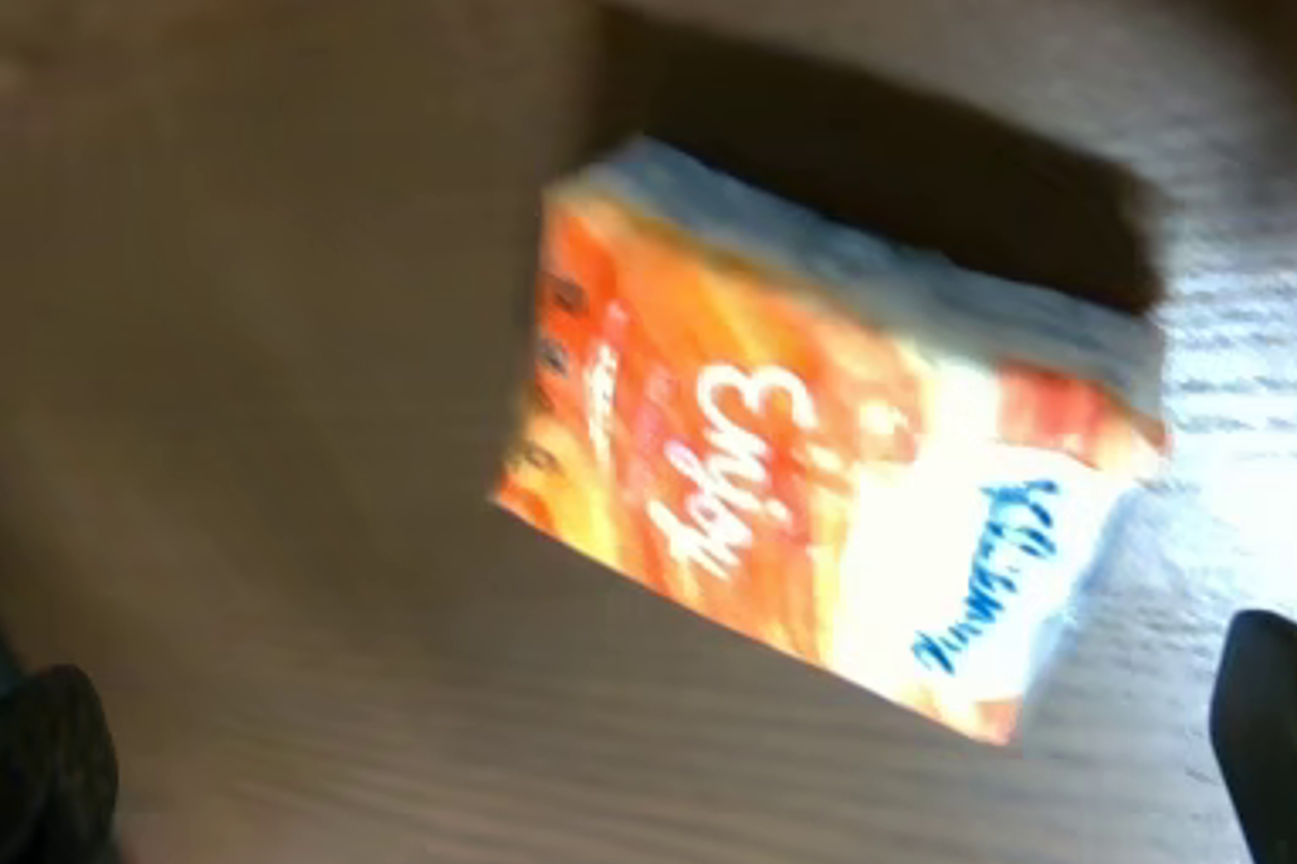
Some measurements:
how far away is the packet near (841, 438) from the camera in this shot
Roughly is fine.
11 centimetres from the camera.
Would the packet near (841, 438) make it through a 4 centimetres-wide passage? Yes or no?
No
